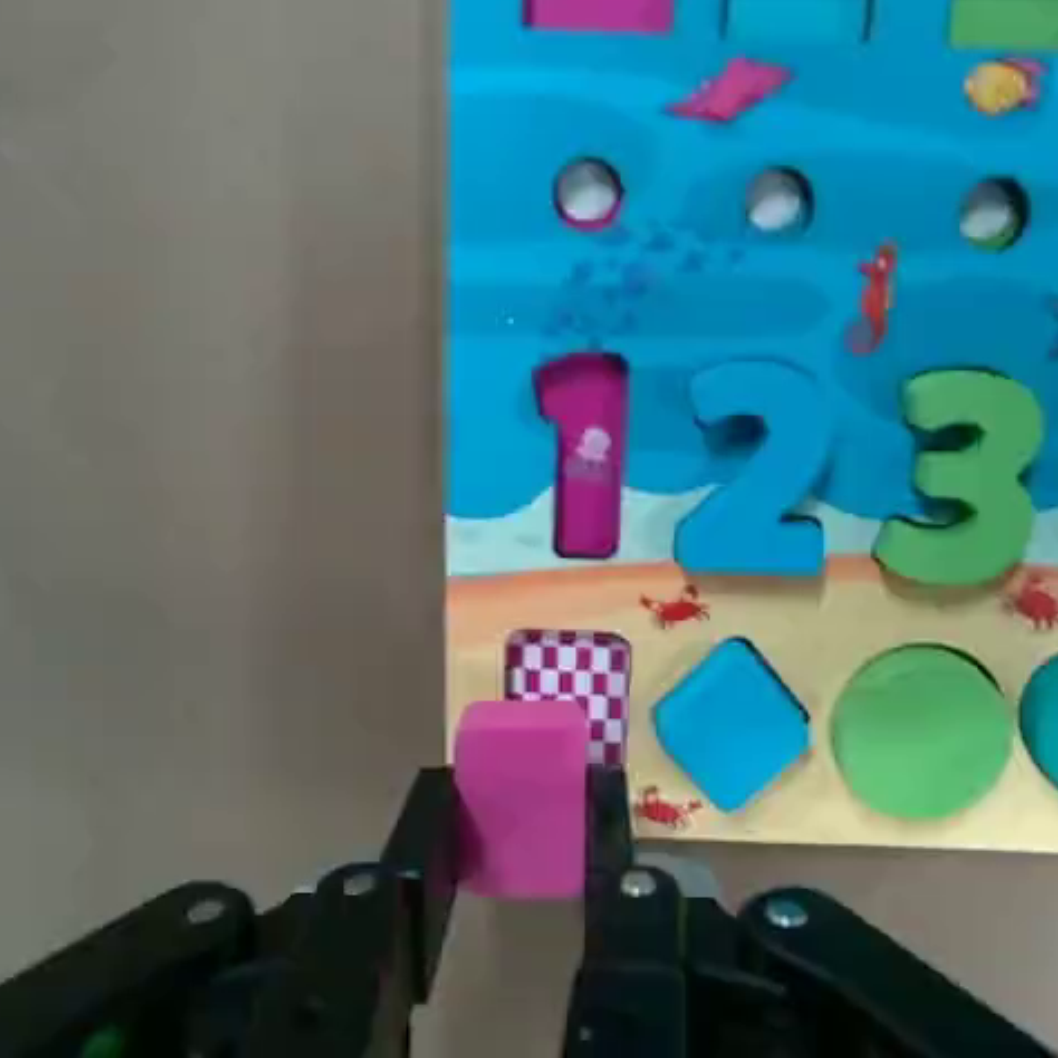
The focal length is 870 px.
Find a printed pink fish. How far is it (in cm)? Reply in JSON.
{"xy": [742, 85], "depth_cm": 14.4}
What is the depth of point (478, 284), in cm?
15.2
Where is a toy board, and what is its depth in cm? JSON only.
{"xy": [867, 353], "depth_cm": 15.3}
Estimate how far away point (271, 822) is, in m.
0.184
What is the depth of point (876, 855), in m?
0.183
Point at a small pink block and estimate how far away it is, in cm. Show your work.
Position in the image: (518, 755)
Endpoints: (520, 704), (520, 898)
Size in the image = 898 - 704 = 194 px
Physical size ≈ 3.4 cm
Distance from the camera = focal length × physical size / size in the image = 870 × 3.4 / 194 = 15.2 cm
